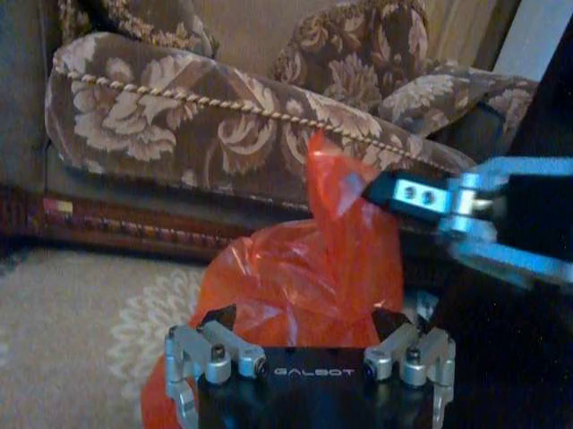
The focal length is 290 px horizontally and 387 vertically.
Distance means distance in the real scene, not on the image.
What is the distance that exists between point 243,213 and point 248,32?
85.6 cm

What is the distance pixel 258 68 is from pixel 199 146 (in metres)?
0.85

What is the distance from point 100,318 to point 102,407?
0.580 ft

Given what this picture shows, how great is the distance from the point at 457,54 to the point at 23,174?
3.18 m

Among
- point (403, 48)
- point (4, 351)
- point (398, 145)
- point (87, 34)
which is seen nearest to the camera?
point (4, 351)

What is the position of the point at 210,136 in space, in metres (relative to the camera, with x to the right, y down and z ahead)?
(-0.181, -0.138, 0.660)

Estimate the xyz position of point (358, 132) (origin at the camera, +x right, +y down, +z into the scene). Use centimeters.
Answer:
(18.4, -17.3, 79.5)

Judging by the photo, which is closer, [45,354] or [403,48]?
[45,354]

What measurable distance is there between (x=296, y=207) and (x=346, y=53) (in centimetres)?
81.9

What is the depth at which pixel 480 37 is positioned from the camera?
272.8cm

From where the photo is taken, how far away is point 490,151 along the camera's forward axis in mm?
1069

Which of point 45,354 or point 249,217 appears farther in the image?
point 249,217

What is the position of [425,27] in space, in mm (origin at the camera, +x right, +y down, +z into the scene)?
(702, -743, 1512)

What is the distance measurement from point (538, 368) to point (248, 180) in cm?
61.5

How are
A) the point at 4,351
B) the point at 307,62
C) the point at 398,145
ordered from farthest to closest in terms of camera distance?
the point at 307,62, the point at 398,145, the point at 4,351

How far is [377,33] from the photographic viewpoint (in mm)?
1395

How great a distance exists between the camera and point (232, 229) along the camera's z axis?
846mm

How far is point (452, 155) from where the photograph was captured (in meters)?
0.97

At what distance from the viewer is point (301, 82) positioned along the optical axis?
1.28 metres

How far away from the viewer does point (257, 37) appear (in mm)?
1407

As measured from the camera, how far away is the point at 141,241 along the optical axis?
0.77 m

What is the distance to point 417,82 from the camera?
131.4 centimetres

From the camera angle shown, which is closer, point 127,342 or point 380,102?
point 127,342
